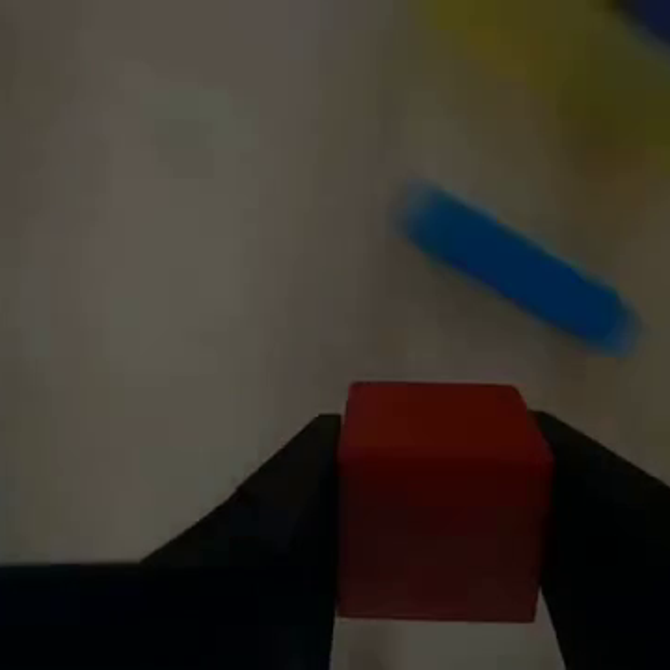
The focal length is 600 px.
width of the small red cube at (438, 488)?
Options: 30mm | 16mm
30mm
